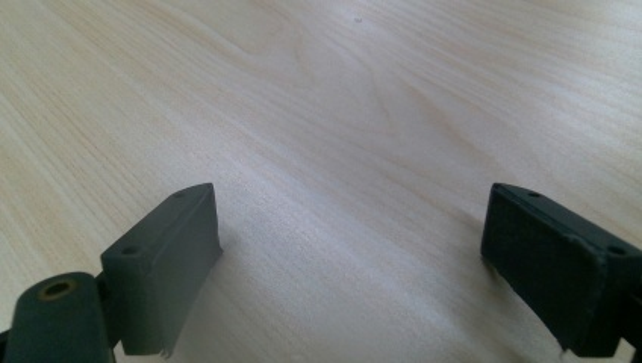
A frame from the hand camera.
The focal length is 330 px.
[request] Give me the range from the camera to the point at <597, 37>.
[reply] From the lens, the point at <597, 37> is about 15 centimeters away.
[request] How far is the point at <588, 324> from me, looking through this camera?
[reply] The camera is separated from the point at <588, 324> by 6 centimeters.
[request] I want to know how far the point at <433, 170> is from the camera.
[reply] The camera is separated from the point at <433, 170> by 11 centimeters.
